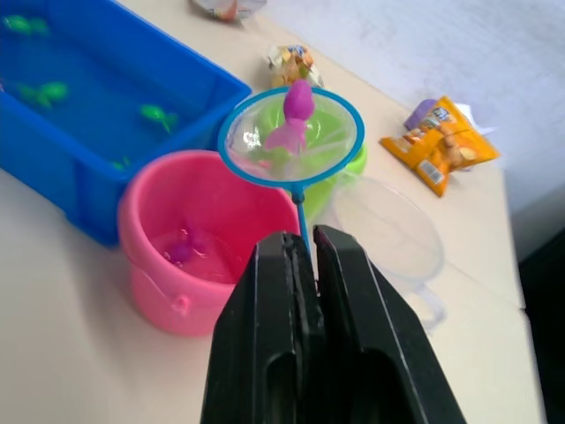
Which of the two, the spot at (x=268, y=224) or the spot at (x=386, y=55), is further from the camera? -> The spot at (x=386, y=55)
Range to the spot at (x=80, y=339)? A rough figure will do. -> 21 centimeters
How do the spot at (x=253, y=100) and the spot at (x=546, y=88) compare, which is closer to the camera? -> The spot at (x=253, y=100)
